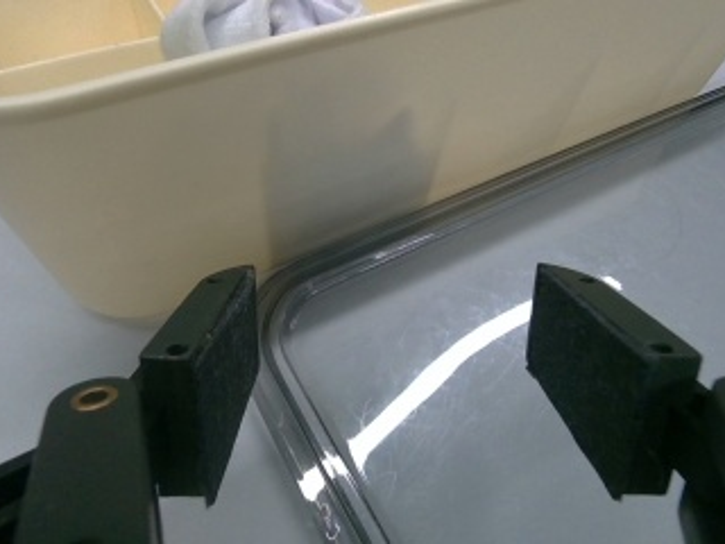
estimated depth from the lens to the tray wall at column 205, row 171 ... 107 mm
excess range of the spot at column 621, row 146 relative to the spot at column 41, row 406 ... 81 mm
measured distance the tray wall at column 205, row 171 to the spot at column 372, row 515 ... 87 mm
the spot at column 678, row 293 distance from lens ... 159 mm
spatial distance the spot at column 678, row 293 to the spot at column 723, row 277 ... 19 mm
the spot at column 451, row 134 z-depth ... 145 mm
